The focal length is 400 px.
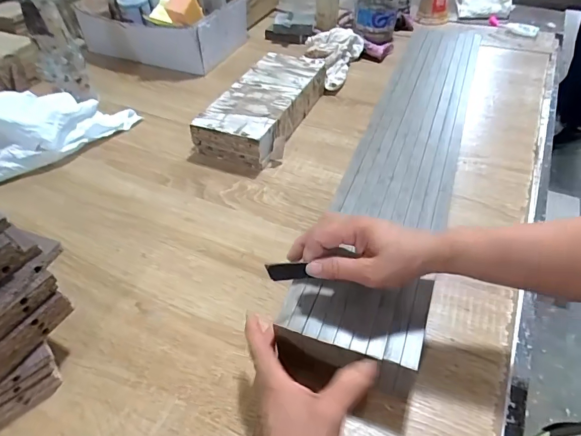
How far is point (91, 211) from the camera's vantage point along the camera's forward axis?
2.029 ft

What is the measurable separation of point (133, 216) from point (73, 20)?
763 millimetres

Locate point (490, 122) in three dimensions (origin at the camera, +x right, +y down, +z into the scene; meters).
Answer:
(0.370, -0.178, 0.742)

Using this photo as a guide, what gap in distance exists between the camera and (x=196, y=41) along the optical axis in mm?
884

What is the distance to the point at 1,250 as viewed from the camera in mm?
355

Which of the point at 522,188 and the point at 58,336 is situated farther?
the point at 522,188

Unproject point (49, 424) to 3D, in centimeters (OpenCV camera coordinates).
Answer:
(-23.9, 20.4, 39.7)

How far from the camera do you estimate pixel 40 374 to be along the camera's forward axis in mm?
401

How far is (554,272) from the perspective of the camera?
0.334 m

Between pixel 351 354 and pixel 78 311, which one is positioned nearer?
pixel 351 354

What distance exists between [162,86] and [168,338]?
640mm

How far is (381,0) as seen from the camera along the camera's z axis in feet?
3.548

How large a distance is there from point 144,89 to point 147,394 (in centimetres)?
68.4

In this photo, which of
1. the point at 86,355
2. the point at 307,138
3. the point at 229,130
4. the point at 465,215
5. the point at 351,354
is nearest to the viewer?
the point at 351,354

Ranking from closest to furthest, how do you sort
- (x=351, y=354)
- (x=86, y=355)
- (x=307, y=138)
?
(x=351, y=354) < (x=86, y=355) < (x=307, y=138)

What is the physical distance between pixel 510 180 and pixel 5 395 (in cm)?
69.2

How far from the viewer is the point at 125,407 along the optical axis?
0.405 m

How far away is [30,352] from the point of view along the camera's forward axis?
0.395 metres

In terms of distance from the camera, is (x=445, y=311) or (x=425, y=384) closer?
(x=425, y=384)

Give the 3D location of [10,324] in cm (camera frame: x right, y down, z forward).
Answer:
(-25.9, 9.9, 37.1)

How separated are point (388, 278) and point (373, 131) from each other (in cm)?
32.5

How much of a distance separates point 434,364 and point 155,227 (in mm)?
411

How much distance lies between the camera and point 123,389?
0.417 metres
